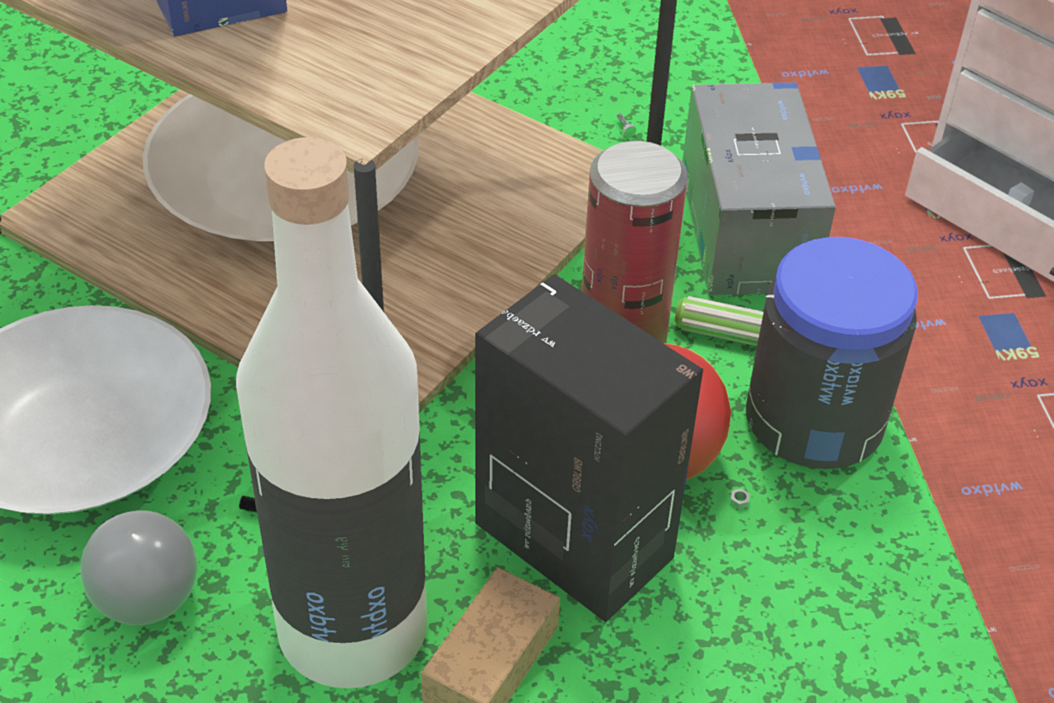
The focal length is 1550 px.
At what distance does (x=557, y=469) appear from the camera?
742 mm

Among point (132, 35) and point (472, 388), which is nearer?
point (132, 35)

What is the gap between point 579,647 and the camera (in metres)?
0.78

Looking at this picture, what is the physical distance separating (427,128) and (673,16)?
20.2 centimetres

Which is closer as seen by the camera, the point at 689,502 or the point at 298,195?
the point at 298,195

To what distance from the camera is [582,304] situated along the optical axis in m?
0.74

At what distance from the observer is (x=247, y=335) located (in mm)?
915

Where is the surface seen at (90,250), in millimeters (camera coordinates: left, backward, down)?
(271, -962, -63)

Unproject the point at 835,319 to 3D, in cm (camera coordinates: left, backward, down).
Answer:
(-15.7, -79.0, -1.6)

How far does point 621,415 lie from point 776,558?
178mm

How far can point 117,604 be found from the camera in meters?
0.75

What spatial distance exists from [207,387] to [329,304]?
0.28 m

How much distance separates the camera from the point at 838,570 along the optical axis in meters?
0.82

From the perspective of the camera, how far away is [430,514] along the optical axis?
32.98 inches

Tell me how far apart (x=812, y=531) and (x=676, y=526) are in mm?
86

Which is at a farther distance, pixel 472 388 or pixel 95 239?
pixel 95 239

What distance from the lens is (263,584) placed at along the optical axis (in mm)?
803
